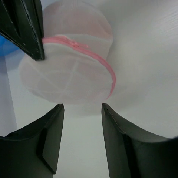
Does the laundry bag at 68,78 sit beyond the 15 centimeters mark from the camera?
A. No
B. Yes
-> B
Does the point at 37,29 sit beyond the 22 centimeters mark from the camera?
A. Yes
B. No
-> B
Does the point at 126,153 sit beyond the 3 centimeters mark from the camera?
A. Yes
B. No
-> A
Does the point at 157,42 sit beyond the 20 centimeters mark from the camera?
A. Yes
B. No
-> A
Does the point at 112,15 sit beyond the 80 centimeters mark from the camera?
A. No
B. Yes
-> A
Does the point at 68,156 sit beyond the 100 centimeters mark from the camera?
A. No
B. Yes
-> A
